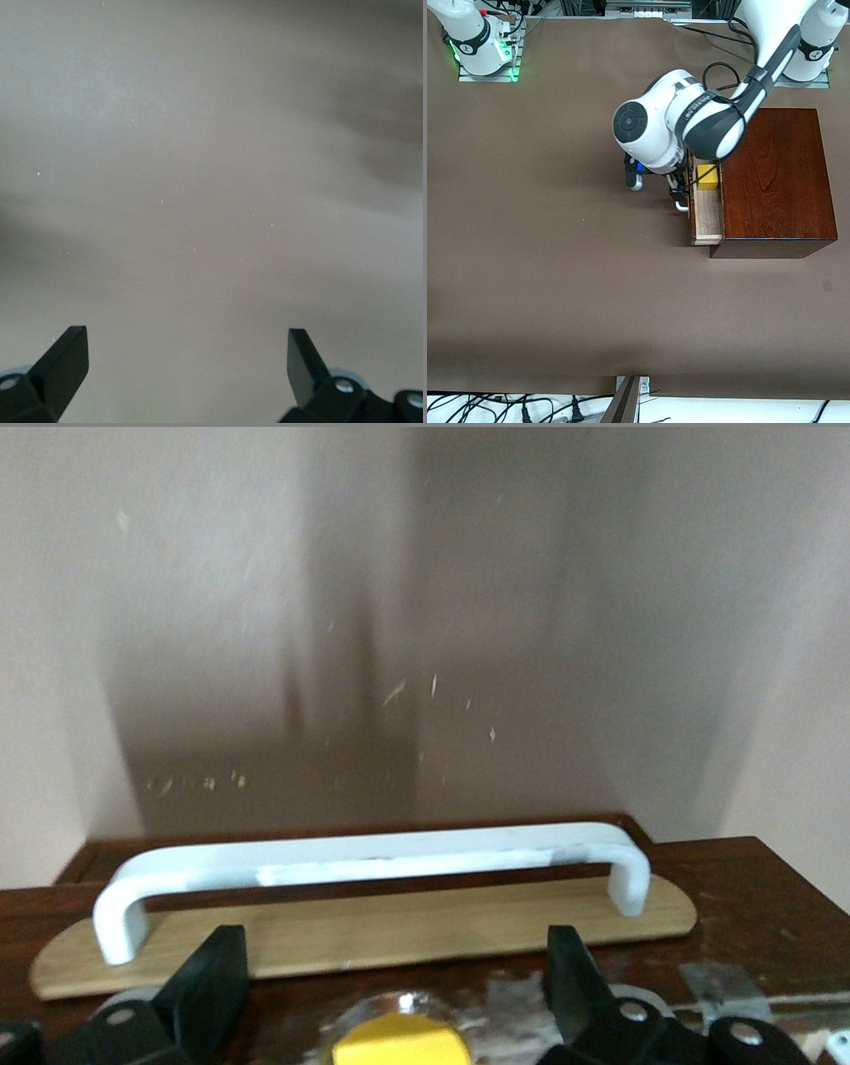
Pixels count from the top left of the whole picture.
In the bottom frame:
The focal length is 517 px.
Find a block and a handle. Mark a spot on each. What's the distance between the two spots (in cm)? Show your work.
Block: pixel (396, 1046), depth ≈ 12.7 cm
Handle: pixel (373, 858), depth ≈ 14.6 cm
Difference in the image plane ≈ 4.3 cm
Depth difference = 14.6 - 12.7 = 1.9 cm
Total distance = √(difference in the image plane² + depth difference²) = √(4.3² + 1.9²) = 4.7 cm
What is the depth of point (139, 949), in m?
0.158
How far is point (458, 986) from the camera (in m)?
0.152
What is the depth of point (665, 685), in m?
0.309
